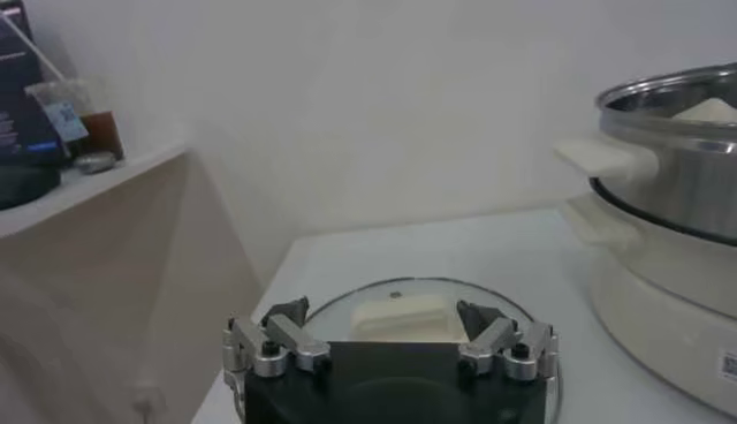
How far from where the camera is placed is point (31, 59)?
606 millimetres

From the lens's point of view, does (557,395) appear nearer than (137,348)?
Yes

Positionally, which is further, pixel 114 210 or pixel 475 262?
pixel 114 210

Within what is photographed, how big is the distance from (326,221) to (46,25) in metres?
0.558

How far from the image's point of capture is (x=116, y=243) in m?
0.763

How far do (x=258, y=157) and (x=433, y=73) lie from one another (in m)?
0.327

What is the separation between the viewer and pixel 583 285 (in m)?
0.444

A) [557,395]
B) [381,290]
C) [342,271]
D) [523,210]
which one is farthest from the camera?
[523,210]

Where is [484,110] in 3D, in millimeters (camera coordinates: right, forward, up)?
(180, 597, 164)

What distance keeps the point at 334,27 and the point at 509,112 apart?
301mm

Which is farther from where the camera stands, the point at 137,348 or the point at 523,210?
the point at 137,348

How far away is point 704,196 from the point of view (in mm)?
238

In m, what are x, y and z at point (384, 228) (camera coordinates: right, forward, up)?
(0.024, 0.678, -0.026)

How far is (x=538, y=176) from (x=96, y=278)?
0.905m

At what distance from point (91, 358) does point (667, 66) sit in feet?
4.208

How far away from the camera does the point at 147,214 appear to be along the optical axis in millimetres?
731

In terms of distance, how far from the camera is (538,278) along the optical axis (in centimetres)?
47.1

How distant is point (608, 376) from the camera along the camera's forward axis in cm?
33.0

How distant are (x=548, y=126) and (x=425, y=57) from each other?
22.3 centimetres

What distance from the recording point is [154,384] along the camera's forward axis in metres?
0.906

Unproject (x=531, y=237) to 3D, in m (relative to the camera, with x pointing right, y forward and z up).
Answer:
(0.239, 0.560, -0.035)

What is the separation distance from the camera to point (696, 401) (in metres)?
0.295

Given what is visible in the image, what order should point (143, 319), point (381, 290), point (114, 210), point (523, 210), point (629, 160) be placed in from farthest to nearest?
point (143, 319)
point (114, 210)
point (523, 210)
point (381, 290)
point (629, 160)
